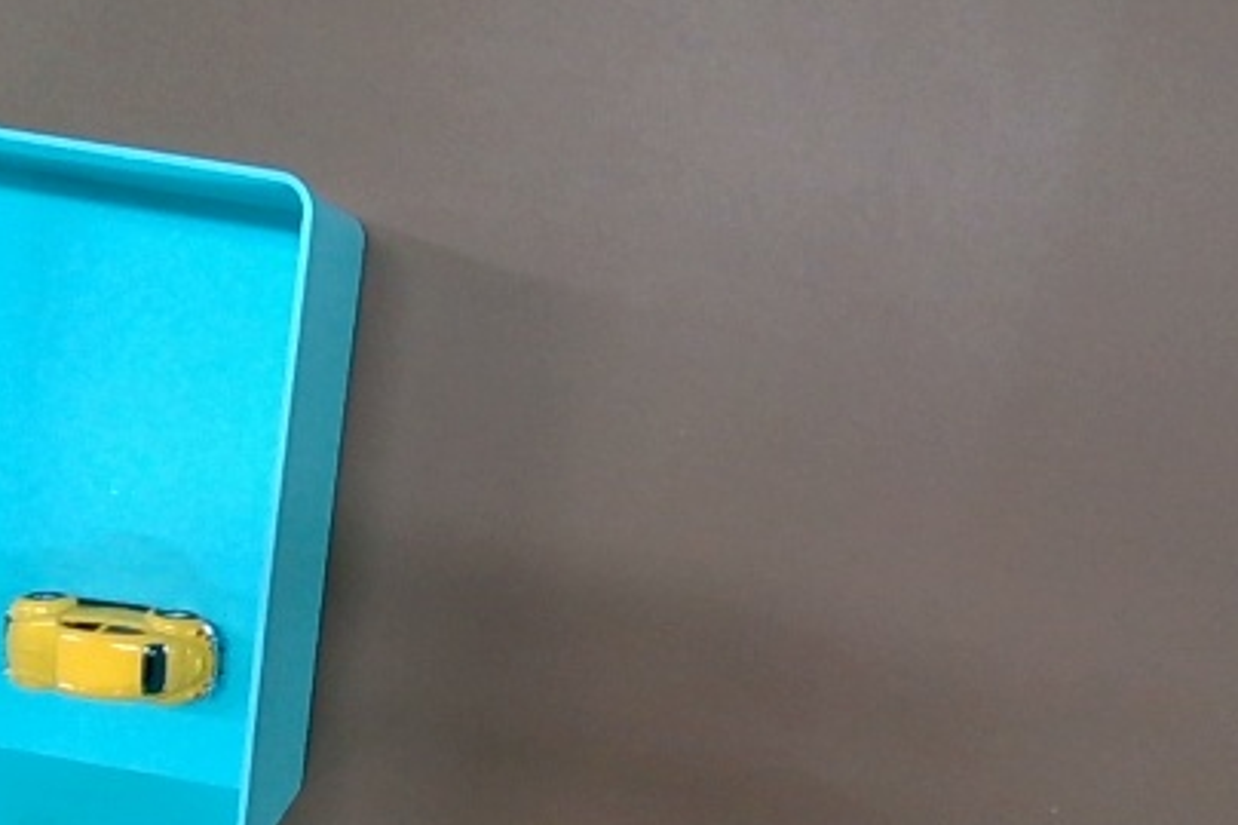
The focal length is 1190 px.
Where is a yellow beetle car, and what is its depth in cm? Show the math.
Position in the image: (81, 648)
Edge pixels: (5, 635), (217, 666)
Size in pixels = √((217 − 5)² + (666 − 635)²) = 214 px
Physical size ≈ 10.2 cm
Distance from the camera = focal length × physical size / size in pixels = 1190 × 10.2 / 214 = 56.7 cm
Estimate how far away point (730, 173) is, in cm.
56.8
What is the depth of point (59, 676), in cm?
57.4
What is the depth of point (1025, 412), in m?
0.58
